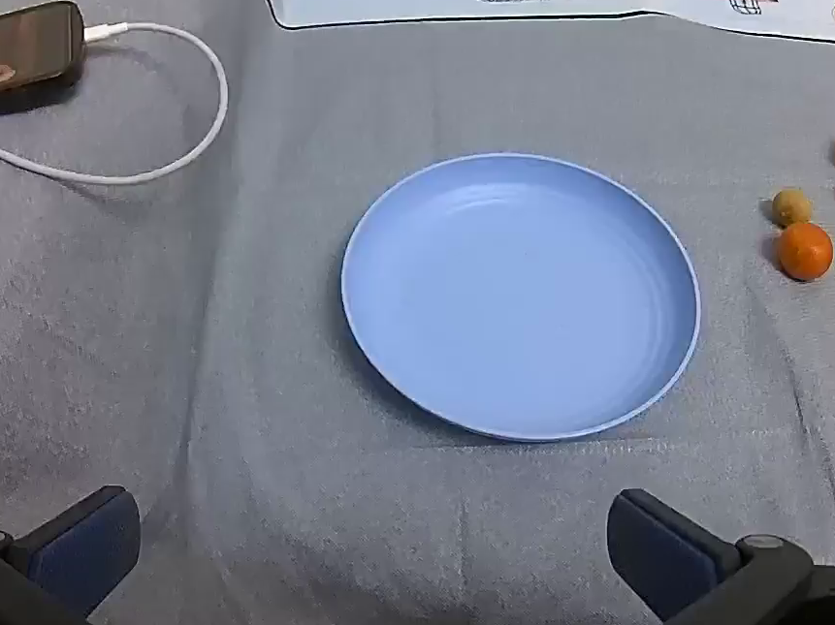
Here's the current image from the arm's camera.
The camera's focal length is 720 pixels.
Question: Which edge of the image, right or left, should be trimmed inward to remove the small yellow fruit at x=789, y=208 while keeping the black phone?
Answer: right

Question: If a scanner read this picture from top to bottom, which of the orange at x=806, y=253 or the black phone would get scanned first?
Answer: the black phone

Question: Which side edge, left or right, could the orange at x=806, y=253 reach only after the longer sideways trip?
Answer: left

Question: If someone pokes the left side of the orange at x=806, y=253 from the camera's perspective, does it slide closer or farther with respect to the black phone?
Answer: farther

